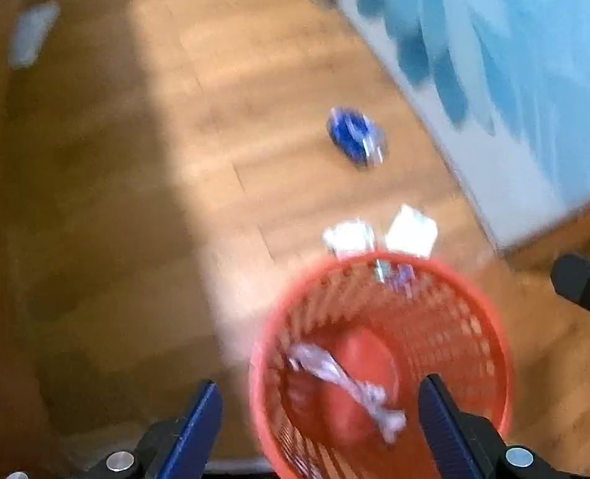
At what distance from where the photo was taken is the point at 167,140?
0.663 metres

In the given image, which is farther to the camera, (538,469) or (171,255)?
(171,255)

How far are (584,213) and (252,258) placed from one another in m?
0.515

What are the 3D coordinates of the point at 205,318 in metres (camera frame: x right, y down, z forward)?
(-0.137, 0.117, 0.563)

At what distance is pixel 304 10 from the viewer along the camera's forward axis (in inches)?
32.94

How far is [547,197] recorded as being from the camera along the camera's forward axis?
50.2cm

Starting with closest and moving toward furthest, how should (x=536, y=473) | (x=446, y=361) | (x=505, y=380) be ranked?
(x=536, y=473) → (x=505, y=380) → (x=446, y=361)

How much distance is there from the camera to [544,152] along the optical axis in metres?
0.481

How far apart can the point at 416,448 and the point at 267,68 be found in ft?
2.434

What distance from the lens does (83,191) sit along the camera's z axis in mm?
612

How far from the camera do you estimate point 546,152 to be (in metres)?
0.479

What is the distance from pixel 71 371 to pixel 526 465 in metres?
0.624

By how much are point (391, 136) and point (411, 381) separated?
0.458 meters

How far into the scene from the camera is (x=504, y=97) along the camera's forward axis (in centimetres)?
51.6

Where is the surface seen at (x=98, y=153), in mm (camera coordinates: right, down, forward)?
(-366, -171, 641)

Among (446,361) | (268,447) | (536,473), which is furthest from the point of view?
(446,361)

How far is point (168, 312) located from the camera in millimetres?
560

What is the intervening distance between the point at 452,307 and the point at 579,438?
541 mm

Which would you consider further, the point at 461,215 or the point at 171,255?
the point at 461,215

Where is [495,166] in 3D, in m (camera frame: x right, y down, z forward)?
(0.342, -0.138, 0.597)

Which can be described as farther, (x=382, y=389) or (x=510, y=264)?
(x=510, y=264)

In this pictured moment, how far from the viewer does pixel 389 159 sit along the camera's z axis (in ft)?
2.298

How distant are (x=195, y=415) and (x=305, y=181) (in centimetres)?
58.8
